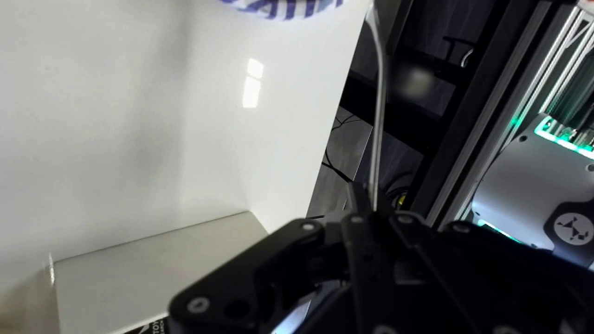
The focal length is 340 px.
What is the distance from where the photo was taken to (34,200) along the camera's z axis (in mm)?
178

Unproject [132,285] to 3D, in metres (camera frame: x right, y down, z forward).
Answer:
(-0.098, 0.068, 0.199)

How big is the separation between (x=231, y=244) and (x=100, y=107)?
0.120 metres

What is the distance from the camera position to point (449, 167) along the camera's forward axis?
0.451 metres

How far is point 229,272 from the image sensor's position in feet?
0.320

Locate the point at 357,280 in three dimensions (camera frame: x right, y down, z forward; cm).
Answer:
(1.5, 2.9, 8.8)

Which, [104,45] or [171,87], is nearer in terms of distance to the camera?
[104,45]

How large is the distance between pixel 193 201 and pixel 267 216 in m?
0.074

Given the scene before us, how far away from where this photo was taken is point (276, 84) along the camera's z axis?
0.227 meters

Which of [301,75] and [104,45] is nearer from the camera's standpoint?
[104,45]

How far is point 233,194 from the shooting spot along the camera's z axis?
256 mm

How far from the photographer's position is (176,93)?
19.2cm

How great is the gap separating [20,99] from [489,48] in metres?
0.405

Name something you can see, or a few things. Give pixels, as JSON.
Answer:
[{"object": "silver spatula", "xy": [378, 116]}]

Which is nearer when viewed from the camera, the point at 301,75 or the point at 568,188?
the point at 301,75

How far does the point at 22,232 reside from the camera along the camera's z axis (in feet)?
0.600

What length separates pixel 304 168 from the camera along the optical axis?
287mm

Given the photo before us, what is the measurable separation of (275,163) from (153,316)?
0.430 ft
